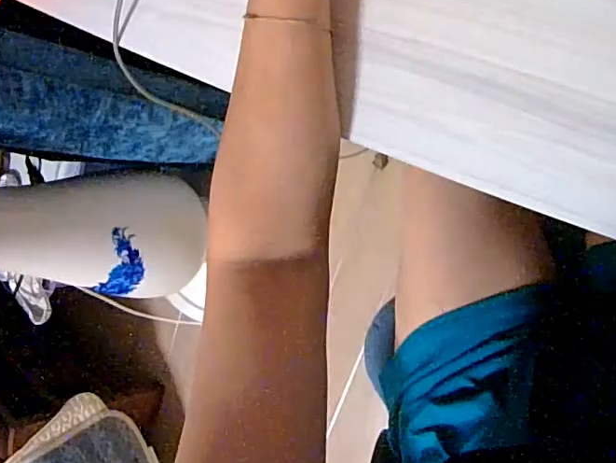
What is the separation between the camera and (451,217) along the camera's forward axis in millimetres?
562

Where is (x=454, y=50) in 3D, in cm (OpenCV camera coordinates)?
(8.4, -10.4, 31.2)

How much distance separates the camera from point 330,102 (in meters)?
0.322

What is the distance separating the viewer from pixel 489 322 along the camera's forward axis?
53.1cm

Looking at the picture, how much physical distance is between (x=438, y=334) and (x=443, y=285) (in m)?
0.051

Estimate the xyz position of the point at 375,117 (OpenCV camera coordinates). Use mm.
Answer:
(40, -68, 337)

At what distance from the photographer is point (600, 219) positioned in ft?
0.925

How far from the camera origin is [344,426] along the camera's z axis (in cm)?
126.1

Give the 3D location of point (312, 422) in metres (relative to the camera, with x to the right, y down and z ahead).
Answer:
(-0.001, 0.104, 0.300)

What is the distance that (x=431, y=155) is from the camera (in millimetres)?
323

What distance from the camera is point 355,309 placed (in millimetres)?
1222

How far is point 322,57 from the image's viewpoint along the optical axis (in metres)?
0.314

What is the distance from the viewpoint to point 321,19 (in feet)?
1.016
